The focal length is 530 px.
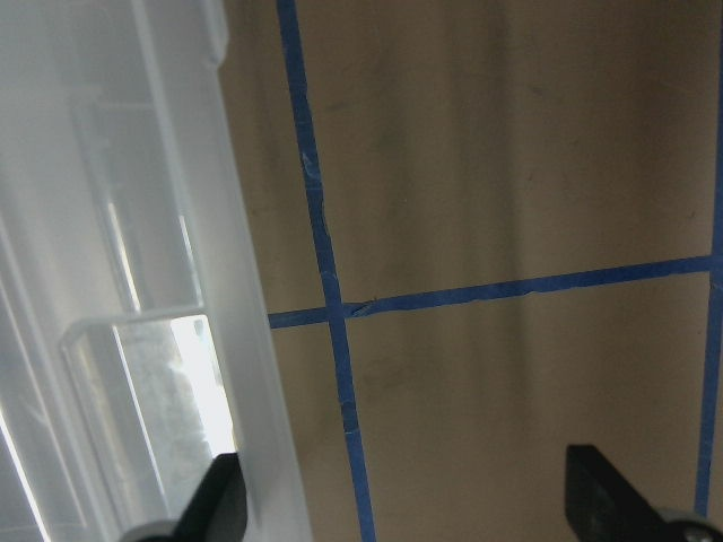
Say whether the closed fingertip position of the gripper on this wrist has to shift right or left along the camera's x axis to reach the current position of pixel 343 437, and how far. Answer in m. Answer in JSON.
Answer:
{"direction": "left", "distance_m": 0.025}

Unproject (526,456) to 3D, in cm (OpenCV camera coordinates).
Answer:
(11.2, 12.7, 35.9)

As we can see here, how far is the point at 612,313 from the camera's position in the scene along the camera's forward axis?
33.1cm

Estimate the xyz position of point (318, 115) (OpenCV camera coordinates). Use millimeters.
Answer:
(-25, -86, 292)

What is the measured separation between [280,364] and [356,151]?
0.460 ft

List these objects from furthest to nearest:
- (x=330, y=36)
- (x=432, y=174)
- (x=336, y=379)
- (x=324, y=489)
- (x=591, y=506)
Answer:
(x=324, y=489) → (x=336, y=379) → (x=432, y=174) → (x=330, y=36) → (x=591, y=506)

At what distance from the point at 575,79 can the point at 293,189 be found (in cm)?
16.9

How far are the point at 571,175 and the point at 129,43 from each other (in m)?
0.25

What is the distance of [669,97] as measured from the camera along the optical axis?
29.5 cm

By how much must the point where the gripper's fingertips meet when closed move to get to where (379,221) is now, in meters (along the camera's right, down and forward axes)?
(-0.003, -0.087, 0.150)

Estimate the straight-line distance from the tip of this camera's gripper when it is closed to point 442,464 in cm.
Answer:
21.6

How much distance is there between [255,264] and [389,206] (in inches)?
3.41

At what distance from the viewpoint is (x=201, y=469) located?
0.34 m

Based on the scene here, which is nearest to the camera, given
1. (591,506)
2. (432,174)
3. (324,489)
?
(591,506)

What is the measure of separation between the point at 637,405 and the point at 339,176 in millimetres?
249

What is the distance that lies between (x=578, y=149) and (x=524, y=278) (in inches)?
3.19

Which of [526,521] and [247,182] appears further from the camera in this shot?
[526,521]

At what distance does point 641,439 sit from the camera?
358 mm

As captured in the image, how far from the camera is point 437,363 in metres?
0.34

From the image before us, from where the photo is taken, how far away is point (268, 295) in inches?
12.60

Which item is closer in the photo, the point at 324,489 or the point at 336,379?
the point at 336,379

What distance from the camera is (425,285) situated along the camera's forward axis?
322 millimetres

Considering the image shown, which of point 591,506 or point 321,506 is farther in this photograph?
point 321,506

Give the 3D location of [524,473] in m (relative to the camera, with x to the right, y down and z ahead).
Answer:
(0.111, 0.140, 0.363)

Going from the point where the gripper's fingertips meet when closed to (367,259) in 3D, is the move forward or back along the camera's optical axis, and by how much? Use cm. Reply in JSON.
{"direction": "forward", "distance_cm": 15.6}

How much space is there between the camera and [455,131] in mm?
297

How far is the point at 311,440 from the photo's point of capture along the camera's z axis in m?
0.35
